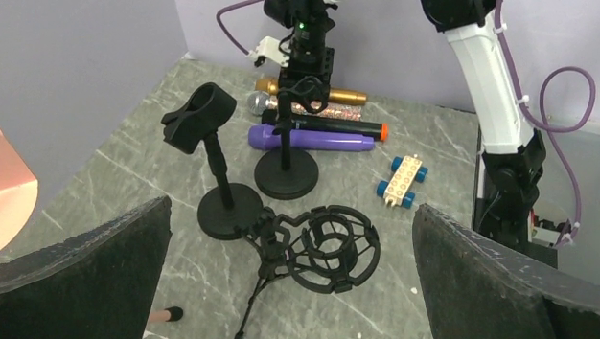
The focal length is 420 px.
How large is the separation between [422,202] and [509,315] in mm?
655

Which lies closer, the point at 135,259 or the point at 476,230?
the point at 135,259

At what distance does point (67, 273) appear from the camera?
0.287 feet

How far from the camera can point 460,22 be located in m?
0.49

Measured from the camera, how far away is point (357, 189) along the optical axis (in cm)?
73.2

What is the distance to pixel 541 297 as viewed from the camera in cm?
6.9

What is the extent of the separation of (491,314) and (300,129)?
0.72 metres

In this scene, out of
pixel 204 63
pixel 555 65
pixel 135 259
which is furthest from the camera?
pixel 204 63

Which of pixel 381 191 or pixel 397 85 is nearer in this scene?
pixel 381 191

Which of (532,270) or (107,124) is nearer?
(532,270)

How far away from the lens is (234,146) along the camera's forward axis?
2.650 feet

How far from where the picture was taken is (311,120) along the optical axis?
0.80 meters

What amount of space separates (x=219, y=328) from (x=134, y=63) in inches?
22.59

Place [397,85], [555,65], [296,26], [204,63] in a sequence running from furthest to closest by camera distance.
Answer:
[204,63], [397,85], [555,65], [296,26]

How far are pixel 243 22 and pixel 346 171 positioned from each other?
43.0 cm

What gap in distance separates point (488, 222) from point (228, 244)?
0.42 m

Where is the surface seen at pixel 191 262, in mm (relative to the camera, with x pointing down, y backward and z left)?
(144, -646, 168)

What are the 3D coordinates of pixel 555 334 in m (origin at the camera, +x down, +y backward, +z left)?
(0.025, -0.063, -0.039)

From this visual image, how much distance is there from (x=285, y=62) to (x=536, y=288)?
2.390 feet

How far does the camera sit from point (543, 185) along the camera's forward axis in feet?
2.38

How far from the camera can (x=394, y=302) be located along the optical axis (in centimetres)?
59.6

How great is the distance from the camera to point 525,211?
0.63 meters

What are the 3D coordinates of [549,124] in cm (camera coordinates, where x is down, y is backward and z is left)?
(-9.1, -82.9, -51.0)
